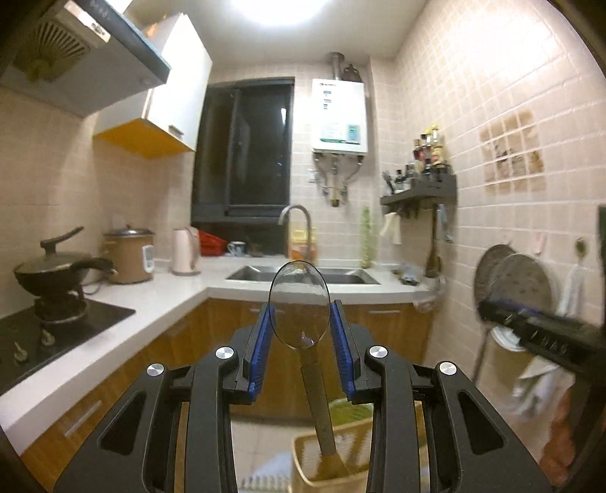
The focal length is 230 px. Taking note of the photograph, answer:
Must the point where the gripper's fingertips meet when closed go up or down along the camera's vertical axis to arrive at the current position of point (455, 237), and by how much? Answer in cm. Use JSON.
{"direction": "up", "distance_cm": 9.5}

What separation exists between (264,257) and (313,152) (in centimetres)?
76.3

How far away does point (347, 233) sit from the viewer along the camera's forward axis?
1.499 meters

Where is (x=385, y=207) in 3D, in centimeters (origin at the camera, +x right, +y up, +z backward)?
(49.4, 26.1, -130.9)

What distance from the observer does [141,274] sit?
867 millimetres

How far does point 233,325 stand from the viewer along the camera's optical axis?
0.957m

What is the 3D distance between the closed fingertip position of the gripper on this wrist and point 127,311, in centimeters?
68.9

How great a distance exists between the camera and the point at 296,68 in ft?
4.507

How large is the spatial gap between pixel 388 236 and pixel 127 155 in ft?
4.832

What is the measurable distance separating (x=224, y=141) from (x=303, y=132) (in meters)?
0.578

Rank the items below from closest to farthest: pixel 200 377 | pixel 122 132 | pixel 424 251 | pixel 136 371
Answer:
pixel 200 377, pixel 136 371, pixel 122 132, pixel 424 251

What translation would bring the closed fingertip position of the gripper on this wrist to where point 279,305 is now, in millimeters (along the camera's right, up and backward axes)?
(-13, 4, 0)

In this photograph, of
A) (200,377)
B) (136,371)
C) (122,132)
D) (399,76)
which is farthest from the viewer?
(399,76)

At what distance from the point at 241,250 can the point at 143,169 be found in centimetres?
85.8

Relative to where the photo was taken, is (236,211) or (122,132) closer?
(122,132)

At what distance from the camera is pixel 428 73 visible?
0.821 m

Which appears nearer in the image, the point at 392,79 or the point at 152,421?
the point at 152,421

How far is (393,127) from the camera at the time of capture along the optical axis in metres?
1.262

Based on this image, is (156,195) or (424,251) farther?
(156,195)

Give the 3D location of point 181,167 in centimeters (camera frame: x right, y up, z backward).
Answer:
(-78.0, 54.2, -129.9)

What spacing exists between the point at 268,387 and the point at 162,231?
1.073 meters

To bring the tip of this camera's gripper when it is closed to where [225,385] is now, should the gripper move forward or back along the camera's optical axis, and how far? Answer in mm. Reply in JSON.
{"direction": "back", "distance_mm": 66}

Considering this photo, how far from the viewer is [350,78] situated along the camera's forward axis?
1326 mm

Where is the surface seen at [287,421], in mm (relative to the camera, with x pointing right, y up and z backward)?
(-85, -971, -1081)

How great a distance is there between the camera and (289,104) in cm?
144.1

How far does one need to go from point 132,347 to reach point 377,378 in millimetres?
597

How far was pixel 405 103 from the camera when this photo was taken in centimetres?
117.4
